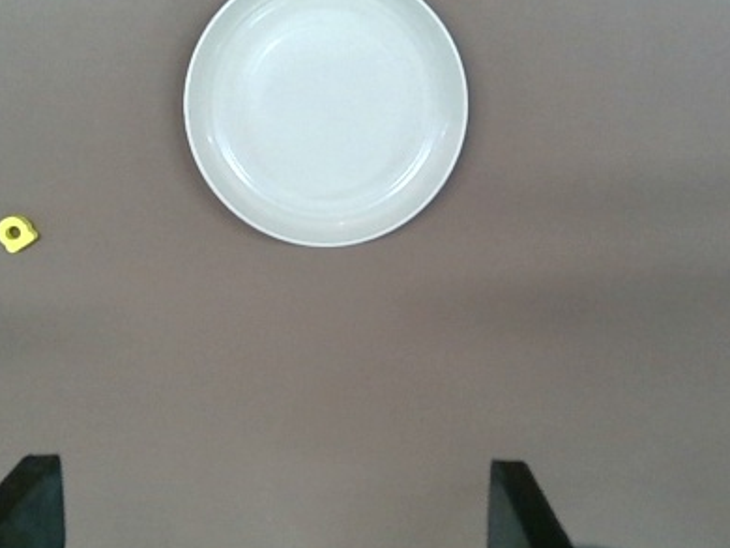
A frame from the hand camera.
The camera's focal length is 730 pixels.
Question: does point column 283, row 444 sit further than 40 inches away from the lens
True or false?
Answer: False

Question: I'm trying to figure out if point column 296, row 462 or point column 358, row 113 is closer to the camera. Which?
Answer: Going with point column 358, row 113.

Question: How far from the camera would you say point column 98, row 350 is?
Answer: Its depth is about 22.6 inches.

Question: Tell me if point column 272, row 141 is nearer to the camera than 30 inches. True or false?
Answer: True

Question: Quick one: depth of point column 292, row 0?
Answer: Roughly 19.2 inches.

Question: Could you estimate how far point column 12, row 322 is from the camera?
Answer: Approximately 22.1 inches.

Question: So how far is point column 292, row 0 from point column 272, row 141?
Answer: 4.0 inches or so.

